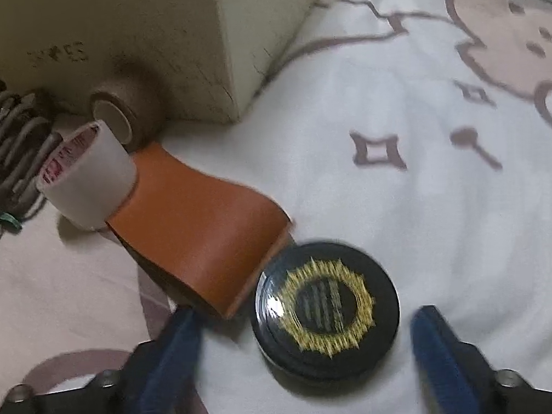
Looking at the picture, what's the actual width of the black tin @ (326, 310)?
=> Approx. 4.6 cm
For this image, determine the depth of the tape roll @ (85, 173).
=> Approx. 11.3 cm
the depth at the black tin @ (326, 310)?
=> Approx. 10.2 cm
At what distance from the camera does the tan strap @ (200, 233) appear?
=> Approx. 11.2 cm
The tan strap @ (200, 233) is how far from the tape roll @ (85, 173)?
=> Approx. 5.7 cm
